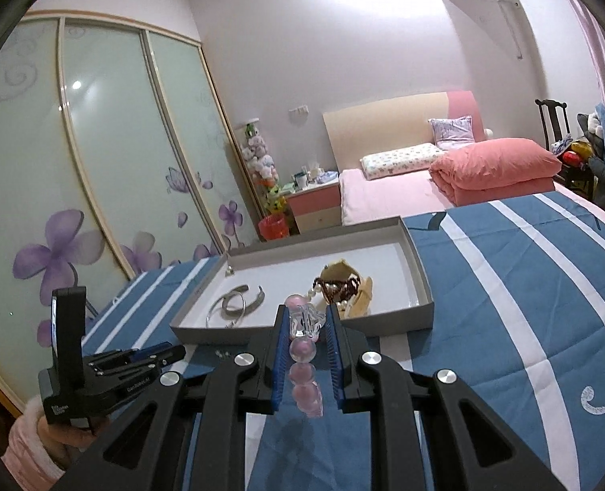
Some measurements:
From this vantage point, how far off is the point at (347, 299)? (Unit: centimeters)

About 27.4 cm.

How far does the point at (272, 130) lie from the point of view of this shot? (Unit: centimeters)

About 209.9 cm.

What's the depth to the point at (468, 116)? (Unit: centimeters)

About 160.6 cm.

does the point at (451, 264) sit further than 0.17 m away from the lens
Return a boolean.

True

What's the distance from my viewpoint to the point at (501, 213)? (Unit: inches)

About 12.9 in.

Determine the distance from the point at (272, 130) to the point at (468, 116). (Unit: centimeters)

About 182.2 cm.

